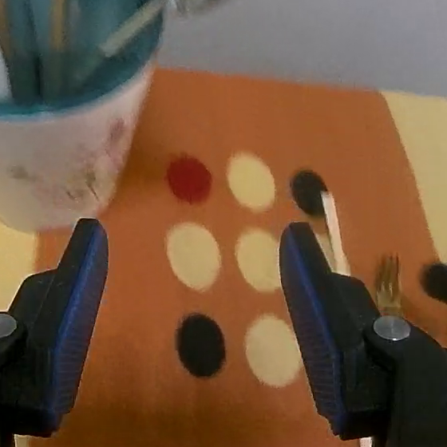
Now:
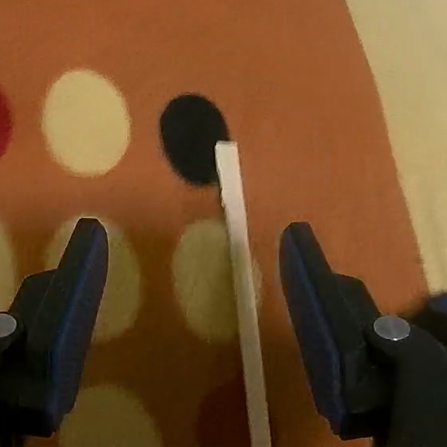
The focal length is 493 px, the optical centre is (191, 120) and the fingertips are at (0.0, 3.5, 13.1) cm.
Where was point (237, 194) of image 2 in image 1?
[336, 228]
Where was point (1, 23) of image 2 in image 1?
[195, 124]
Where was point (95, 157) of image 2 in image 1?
[258, 200]
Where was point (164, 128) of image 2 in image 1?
[293, 187]
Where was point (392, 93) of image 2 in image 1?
[422, 173]
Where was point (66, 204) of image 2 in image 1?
[245, 225]
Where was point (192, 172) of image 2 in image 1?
[310, 210]
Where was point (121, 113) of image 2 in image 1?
[269, 177]
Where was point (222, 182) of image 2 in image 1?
[327, 218]
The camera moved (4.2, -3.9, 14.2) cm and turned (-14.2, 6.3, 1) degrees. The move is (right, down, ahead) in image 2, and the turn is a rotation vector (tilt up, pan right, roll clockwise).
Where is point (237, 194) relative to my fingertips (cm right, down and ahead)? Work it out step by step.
Same point in image 1: (336, 228)
Lens distortion: too large to triangulate
Estimated depth ≈ 17.0 cm
Right of the camera = (x - centre x) × depth / focal length = (237 - 191) × 17.0 / 493 = 1.6 cm
Down from the camera = (y - centre y) × depth / focal length = (194 - 120) × 17.0 / 493 = 2.6 cm
From the fingertips = (right, down, depth) - fingertips = (1.6, 2.6, 17.0) - (0.0, 3.5, 13.1) = (1.6, -0.9, 3.9) cm
Would the fingertips close on that exact spot? no
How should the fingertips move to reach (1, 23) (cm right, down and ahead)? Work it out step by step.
Same point in image 1: (195, 124)
Lens distortion: too large to triangulate
Estimated depth ≈ 18.4 cm
Right of the camera ≈ -7.6 cm
Down from the camera ≈ -3.9 cm
From the fingertips = (right, down, depth) - fingertips = (-7.6, -3.9, 18.4) - (0.0, 3.5, 13.1) = (-7.6, -7.4, 5.3) cm
Would the fingertips close on that exact spot? no
